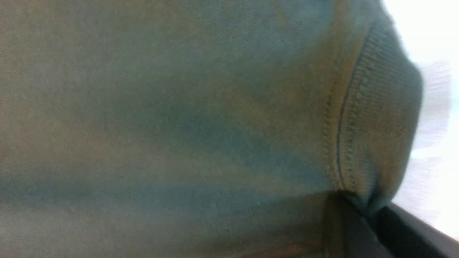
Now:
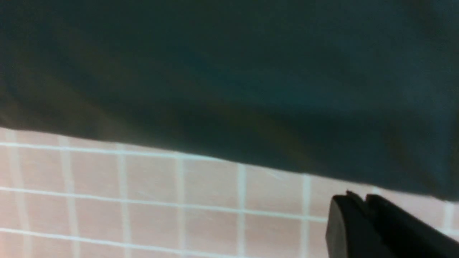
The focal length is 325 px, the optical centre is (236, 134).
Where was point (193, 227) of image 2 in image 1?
out of view
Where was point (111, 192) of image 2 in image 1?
out of view
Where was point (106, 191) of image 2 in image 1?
out of view
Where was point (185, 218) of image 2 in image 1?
out of view
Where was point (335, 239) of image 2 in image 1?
on the gripper
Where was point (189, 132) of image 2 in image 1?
out of view
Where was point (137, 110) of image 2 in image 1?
out of view
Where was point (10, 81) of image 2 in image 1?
out of view
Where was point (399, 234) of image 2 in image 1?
on the gripper
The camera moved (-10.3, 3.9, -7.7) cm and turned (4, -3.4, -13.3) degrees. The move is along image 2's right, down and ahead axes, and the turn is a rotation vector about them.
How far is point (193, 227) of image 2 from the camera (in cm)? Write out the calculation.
Same point in image 1: out of view, so can't triangulate
Estimated depth ≈ 25.3 cm
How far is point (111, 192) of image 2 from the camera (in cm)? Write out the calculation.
Same point in image 1: out of view, so can't triangulate
Estimated depth ≈ 25.8 cm
